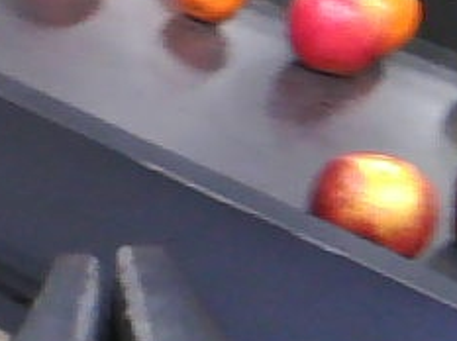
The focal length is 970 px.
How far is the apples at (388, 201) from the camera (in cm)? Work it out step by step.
True span ≈ 7.4 cm
Edge pixels: (322, 171), (436, 223)
Span in pixels = sqrt((436 - 322)^2 + (223 - 171)^2) = 125 px
Depth = focal length * true span / span in pixels = 970 * 7.4 / 125 = 57.4 cm
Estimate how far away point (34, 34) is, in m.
0.87
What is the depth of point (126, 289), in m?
0.14
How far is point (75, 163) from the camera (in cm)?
58.1
